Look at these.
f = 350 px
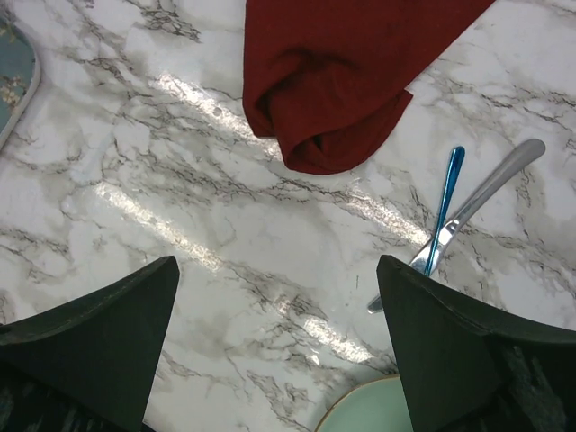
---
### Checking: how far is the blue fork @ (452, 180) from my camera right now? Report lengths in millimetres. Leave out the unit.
334

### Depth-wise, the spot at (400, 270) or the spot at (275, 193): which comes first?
spot at (400, 270)

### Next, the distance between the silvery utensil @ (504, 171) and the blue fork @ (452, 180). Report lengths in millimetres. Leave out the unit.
48

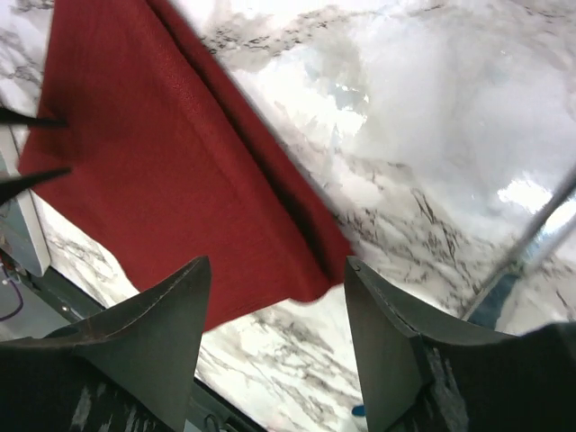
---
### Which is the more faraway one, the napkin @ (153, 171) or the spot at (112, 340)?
napkin @ (153, 171)

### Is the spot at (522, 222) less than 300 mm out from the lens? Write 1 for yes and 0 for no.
1

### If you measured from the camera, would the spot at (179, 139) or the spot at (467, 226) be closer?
spot at (467, 226)

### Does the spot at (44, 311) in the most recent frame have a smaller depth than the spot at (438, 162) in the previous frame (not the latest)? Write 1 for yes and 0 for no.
0

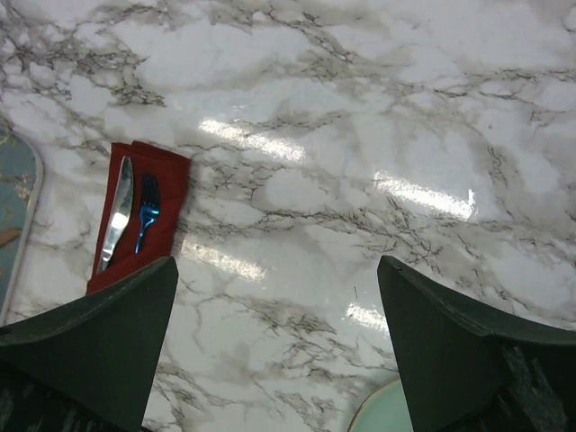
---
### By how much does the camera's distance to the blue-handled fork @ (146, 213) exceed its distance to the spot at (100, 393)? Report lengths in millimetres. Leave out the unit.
292

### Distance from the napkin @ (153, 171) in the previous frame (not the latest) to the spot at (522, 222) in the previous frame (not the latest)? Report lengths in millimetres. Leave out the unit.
239

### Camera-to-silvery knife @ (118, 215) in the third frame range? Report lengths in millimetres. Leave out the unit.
388

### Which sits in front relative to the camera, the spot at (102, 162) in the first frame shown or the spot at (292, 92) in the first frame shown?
spot at (292, 92) in the first frame shown

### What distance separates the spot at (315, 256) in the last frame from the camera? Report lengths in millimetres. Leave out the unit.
371

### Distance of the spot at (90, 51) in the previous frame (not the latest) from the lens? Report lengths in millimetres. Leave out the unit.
232

